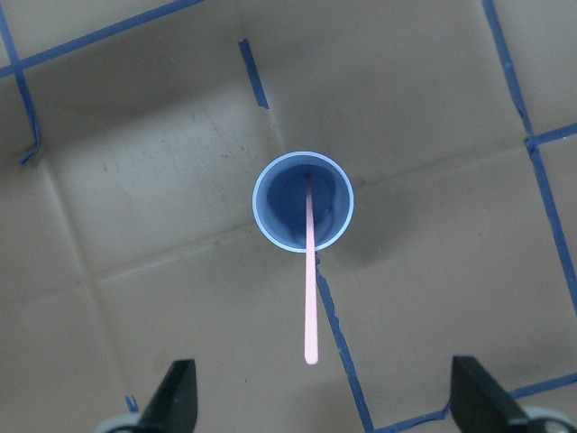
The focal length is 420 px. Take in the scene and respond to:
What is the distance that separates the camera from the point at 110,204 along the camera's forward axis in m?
0.45

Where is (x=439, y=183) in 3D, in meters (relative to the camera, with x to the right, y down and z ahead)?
(0.147, -0.031, 0.420)

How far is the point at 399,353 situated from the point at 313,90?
28.5cm

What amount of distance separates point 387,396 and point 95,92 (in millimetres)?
444

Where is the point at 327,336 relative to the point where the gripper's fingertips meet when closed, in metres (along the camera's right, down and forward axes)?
(0.025, 0.068, 0.277)

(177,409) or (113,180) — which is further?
(113,180)

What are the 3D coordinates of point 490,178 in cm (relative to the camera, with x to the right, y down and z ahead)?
(19.7, -3.6, 41.6)

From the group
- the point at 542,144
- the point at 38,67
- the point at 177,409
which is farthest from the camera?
the point at 38,67

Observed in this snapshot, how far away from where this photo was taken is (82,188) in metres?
0.45

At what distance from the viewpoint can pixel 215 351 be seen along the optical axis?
0.45m

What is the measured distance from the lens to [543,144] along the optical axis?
1.348ft

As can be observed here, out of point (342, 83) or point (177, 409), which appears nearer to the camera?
point (177, 409)

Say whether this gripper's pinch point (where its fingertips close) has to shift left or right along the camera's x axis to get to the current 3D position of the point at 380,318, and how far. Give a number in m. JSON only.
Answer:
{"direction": "right", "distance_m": 0.080}

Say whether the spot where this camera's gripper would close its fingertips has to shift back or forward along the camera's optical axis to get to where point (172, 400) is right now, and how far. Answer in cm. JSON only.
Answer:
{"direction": "back", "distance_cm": 4.3}

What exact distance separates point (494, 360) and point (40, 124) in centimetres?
53.9

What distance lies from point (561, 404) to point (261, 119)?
0.42 meters

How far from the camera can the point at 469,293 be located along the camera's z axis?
1.390 feet

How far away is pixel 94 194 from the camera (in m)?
0.45

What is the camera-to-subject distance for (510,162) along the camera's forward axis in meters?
0.41

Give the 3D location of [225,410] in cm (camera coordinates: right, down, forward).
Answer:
(-7.3, 21.2, 44.9)

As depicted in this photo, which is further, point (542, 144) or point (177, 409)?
point (542, 144)

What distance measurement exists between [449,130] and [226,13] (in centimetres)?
25.6

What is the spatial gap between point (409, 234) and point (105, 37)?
37.8 cm

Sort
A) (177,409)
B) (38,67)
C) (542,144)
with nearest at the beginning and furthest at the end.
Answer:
(177,409)
(542,144)
(38,67)

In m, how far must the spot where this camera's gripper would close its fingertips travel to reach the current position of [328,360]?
0.29

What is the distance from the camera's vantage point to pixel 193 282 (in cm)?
44.4

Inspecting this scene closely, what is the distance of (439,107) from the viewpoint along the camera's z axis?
16.39 inches
